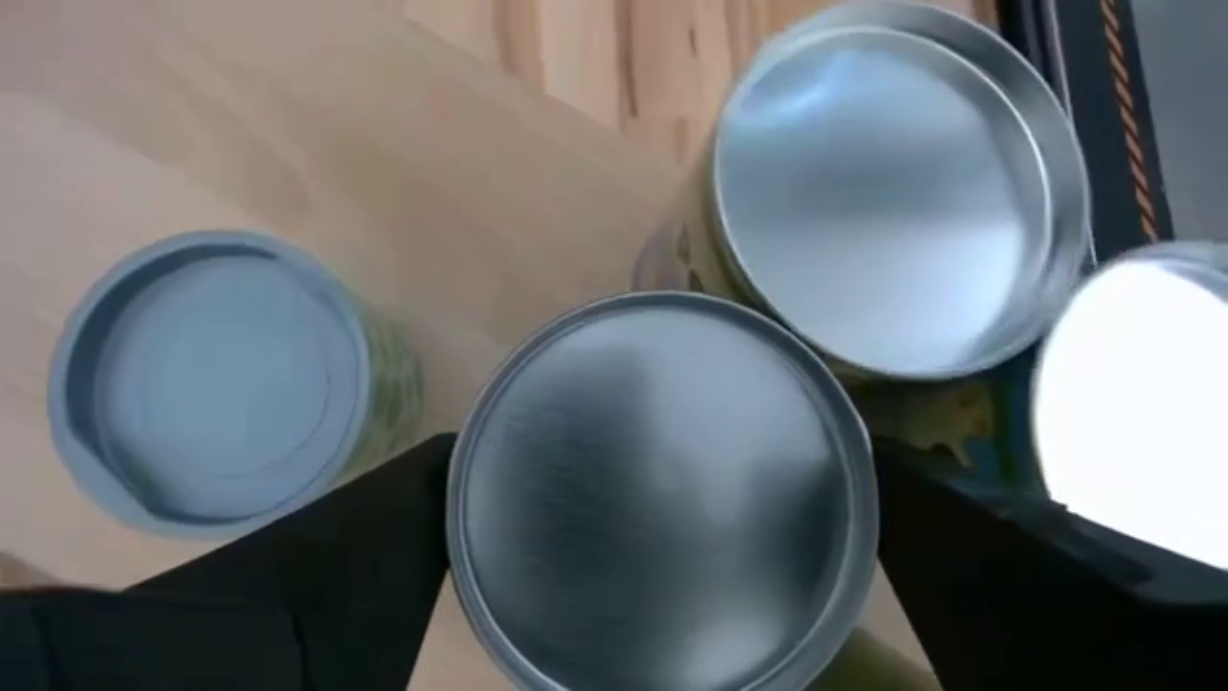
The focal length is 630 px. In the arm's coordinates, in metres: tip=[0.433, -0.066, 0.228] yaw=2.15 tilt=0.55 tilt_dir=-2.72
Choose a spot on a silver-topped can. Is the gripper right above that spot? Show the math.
Silver-topped can: at (662, 490)
Spot straight below the gripper: (666, 455)
Error right in the image ≈ -0.004 m
Error up in the image ≈ -0.006 m
Image right, in the arm's axes = (cos(yaw), sin(yaw)) = (cos(2.15), sin(2.15)) = (-0.547, 0.837)
Image up, in the arm's axes = (-sin(yaw), cos(yaw)) = (-0.837, -0.547)
Move = error right × image right + error up × image up = -0.004 × (-0.547, 0.837) + (-0.006) × (-0.837, -0.547) = (0.007, 0.000) m
Target = tip + move = (0.433, -0.066) + (0.007, 0.000) = (0.440, -0.066) m
Length of the move = √(0.007² + 0.000²) = 0.007 m
Lined up (within 0.02 m)? 0.007 < 0.02, so yes
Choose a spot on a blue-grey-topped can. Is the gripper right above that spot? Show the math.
Blue-grey-topped can: at (208, 381)
Spot straight below the gripper: (666, 455)
Error right in the image ≈ -0.096 m
Error up in the image ≈ 0.016 m
Image right, in the arm's axes = (cos(yaw), sin(yaw)) = (cos(2.15), sin(2.15)) = (-0.547, 0.837)
Image up, in the arm's axes = (-sin(yaw), cos(yaw)) = (-0.837, -0.547)
Move = error right × image right + error up × image up = -0.096 × (-0.547, 0.837) + 0.016 × (-0.837, -0.547) = (0.039, -0.089) m
Target = tip + move = (0.433, -0.066) + (0.039, -0.089) = (0.472, -0.155) m
Length of the move = √(0.039² + (-0.089)²) = 0.097 m
Lined up (within 0.02 m)? 0.097 ≥ 0.02, so no
